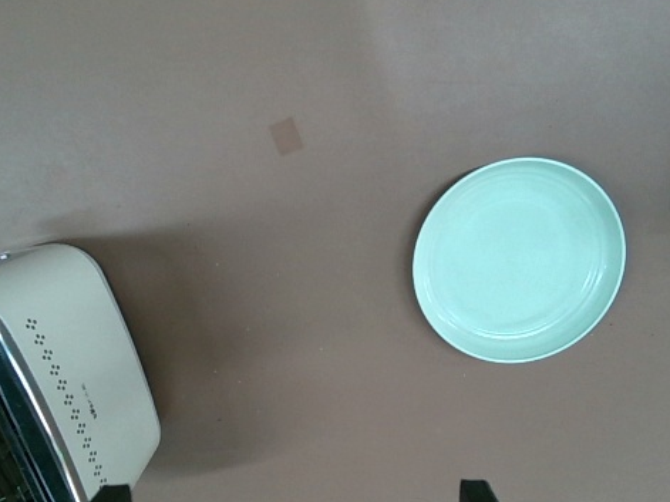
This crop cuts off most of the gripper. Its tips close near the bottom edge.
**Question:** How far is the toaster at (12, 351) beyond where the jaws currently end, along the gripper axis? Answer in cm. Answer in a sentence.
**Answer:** Measured along the approach axis, the fingertips are short of the toaster at (12, 351) by 22.1 cm.

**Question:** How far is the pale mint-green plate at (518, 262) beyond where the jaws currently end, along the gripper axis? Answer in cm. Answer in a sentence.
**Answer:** Measured along the approach axis, the fingertips are short of the pale mint-green plate at (518, 262) by 37.4 cm.

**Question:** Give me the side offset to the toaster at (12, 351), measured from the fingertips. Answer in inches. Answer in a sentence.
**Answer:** Seen from the wrist camera, the toaster at (12, 351) is offset from the fingertips by 8.6 in to the left.

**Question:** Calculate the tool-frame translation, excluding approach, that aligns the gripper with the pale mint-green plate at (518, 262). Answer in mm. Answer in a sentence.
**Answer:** To line the gripper up with the pale mint-green plate at (518, 262) in its own frame, it should move 187 mm to the right and 53 mm up.

